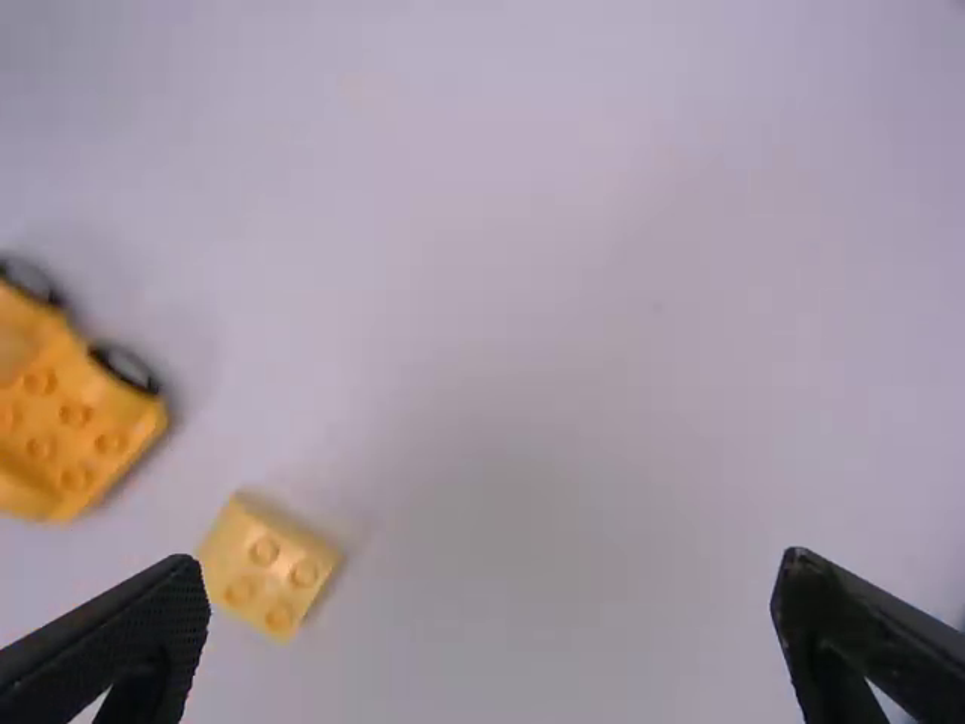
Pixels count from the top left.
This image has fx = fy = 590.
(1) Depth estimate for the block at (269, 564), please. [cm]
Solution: Approximately 20.3 cm.
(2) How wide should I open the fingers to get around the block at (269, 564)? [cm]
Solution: About 4.5 cm, judging by the image.
